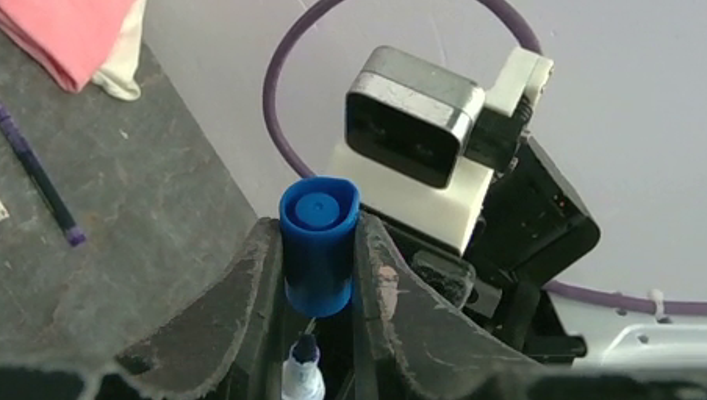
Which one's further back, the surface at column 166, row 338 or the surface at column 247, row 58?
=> the surface at column 247, row 58
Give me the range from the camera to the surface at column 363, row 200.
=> 0.253 meters
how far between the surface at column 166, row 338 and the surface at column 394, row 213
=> 0.173 meters
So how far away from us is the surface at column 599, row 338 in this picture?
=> 0.362 meters
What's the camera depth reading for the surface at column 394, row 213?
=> 0.252 meters
